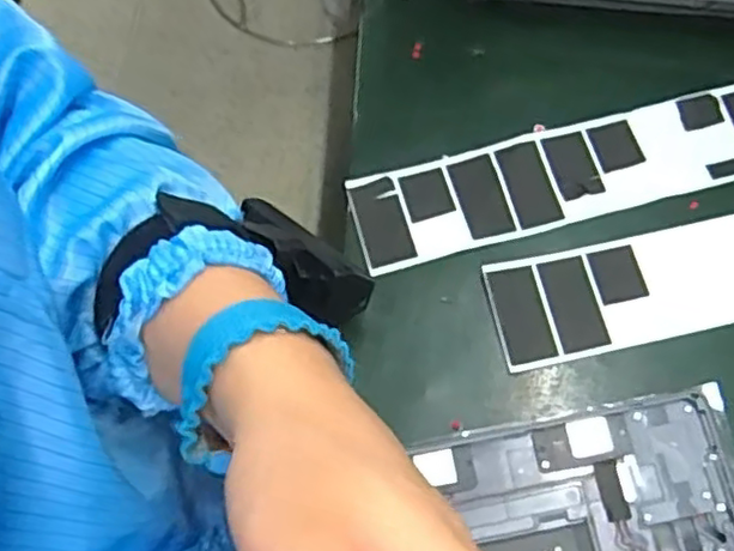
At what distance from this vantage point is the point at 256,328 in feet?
0.822

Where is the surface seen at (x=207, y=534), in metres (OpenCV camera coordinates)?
(-0.073, 0.122, 0.362)

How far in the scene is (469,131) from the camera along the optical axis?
0.419 meters

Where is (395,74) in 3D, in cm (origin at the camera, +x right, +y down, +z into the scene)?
(1.9, -11.6, 44.9)

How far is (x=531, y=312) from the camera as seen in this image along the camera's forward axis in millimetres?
370

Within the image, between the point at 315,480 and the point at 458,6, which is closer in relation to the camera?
the point at 315,480

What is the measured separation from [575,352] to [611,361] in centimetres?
1.8

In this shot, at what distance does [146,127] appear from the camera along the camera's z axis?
0.358 metres

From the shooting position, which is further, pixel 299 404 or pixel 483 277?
pixel 483 277

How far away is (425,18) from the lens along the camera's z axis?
456mm

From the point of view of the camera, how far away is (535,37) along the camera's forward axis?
440mm

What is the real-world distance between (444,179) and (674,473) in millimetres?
192

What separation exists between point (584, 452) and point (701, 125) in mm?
207

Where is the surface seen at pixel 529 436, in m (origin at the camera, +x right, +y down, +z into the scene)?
(0.071, 0.069, 0.319)

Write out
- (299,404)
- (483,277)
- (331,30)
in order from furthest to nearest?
(331,30) → (483,277) → (299,404)

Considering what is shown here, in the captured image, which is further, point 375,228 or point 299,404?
point 375,228

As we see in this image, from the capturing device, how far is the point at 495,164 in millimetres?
410

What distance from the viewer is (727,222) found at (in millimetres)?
384

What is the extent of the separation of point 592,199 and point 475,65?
10.9 centimetres

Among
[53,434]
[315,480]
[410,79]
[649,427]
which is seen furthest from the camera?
[410,79]

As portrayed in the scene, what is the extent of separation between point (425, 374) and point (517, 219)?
0.096 meters

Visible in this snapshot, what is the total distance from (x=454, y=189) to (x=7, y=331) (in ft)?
0.760

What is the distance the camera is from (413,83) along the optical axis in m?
0.444
